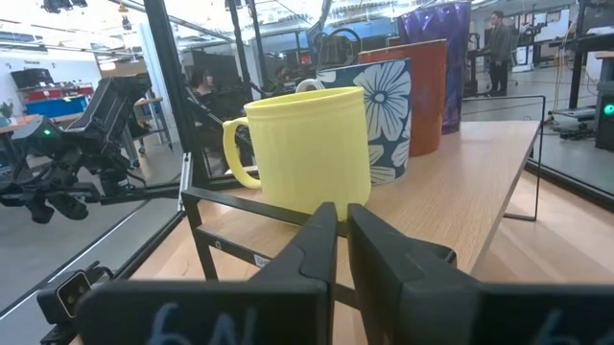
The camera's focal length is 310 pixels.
Depth of the surface at column 475, row 164 from the viewer? (Unit: centimeters)
About 30.2 centimeters from the camera.
Work out how far the surface at column 389, row 179 is from the camera's viewpoint. (Unit: centimeters)
Close to 28.9 centimeters.
I want to know how far the surface at column 394, row 215 is from the yellow-green mug at column 312, row 149. (Unit: centimeters)
~8.0 centimeters
Check if the yellow-green mug at column 312, row 149 is closer to camera than the surface at column 119, row 111.
yes
